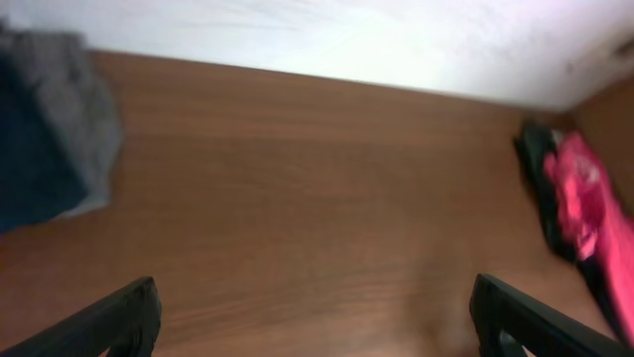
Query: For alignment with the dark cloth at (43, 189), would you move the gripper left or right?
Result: Left, judging by the image.
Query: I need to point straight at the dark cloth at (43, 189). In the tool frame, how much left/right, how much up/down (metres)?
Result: The gripper should go 0.282 metres to the left and 0.081 metres down.
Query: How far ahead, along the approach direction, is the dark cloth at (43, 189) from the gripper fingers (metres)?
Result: 0.217 metres.
